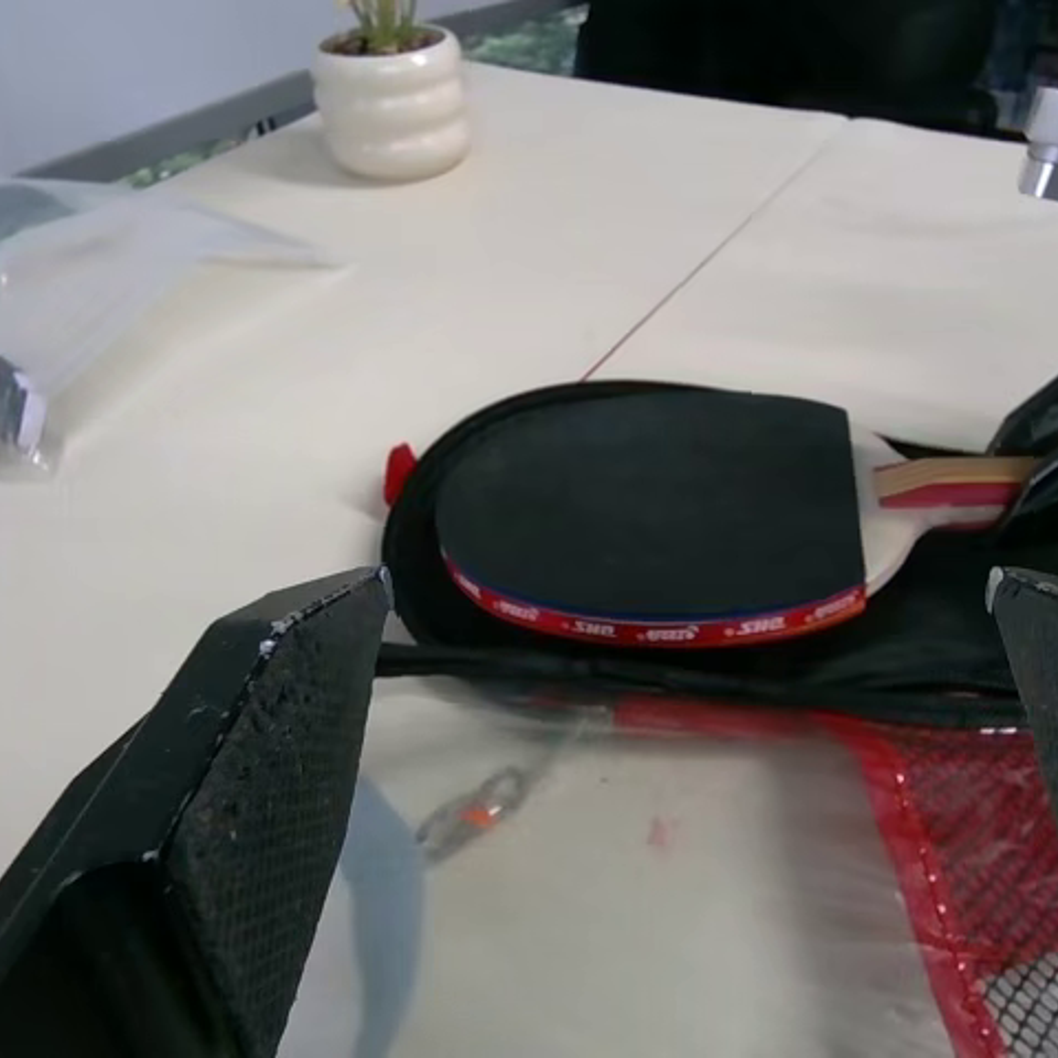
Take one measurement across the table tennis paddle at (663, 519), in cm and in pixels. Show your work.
True size ~ 18.7 cm
Endpoints: (437, 519), (995, 519)
Size in the image = 995 - 437 = 558 px
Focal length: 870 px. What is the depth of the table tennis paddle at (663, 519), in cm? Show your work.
Depth = focal length * true size / size in the image = 870 * 18.7 / 558 = 29.2 cm
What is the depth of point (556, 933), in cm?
21.8
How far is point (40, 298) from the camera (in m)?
0.395
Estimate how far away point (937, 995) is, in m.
0.203
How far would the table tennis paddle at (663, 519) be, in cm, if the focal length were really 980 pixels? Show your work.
Depth = focal length * true size / size in the image = 980 * 18.7 / 558 = 32.8 cm
